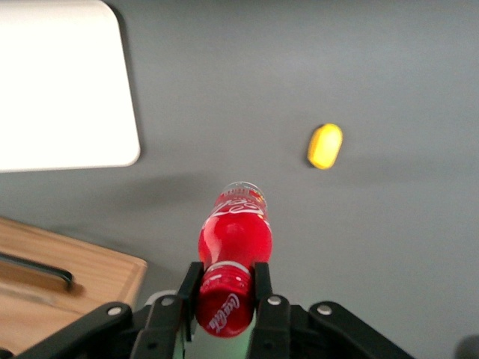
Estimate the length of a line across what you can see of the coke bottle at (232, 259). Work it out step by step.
True size ≈ 4.3 cm
Endpoints: (200, 258), (268, 261)
Apparent size = √((268 - 200)² + (261 - 258)²) = 68 px
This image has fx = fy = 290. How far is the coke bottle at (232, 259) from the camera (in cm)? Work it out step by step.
Distance from the camera = focal length · true size / apparent size = 290 · 4.3 / 68 = 18.3 cm
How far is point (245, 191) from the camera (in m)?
0.260
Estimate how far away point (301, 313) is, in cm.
10.7
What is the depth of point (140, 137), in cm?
52.3
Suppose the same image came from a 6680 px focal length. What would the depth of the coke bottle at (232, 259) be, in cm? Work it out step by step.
Distance from the camera = focal length · true size / apparent size = 6680 · 4.3 / 68 = 422.4 cm
